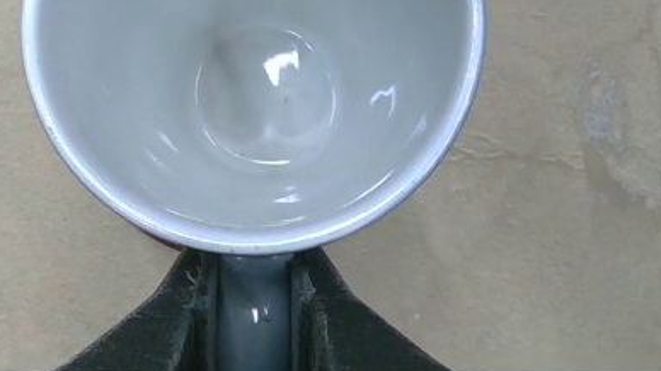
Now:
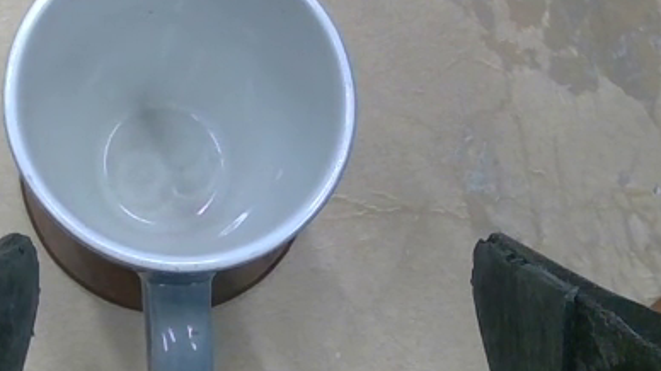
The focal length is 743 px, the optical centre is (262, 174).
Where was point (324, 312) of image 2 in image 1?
[405, 268]
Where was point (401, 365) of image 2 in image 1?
[488, 332]
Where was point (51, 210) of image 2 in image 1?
[73, 181]
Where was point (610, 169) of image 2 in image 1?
out of view
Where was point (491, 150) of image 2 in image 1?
[620, 90]
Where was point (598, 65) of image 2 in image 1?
out of view
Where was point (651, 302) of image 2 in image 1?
out of view
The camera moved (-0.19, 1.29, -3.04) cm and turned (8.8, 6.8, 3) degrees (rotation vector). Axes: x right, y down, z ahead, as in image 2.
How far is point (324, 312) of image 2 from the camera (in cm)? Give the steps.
Same point in image 1: (405, 268)
Lens distortion: small
Corrected for the turn = (405, 268) rotated by (-8.8, -6.8, -3) degrees = (326, 379)
Parallax in y = 379 - 312 = 67 px
Pixels from centre = 379 - 174 = 205 px
Depth = (focal length * move down - pixels from centre * move ahead) / parallax = (743 * 1.29 - 205 * (-3.04)) / 67 = (958.47 - (-623.2)) / 67 = 1581.67 / 67 = 23.6 cm
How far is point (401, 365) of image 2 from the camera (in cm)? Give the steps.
Same point in image 1: (488, 332)
Lens distortion: small
Corrected for the turn = (488, 332) rotated by (-8.8, -6.8, -3) degrees = (413, 439)
Parallax in y = 439 - 365 = 74 px
Pixels from centre = 439 - 174 = 265 px
Depth = (focal length * move down - pixels from centre * move ahead) / parallax = (743 * 1.29 - 265 * (-3.04)) / 74 = (958.47 - (-805.6)) / 74 = 1764.07 / 74 = 23.8 cm
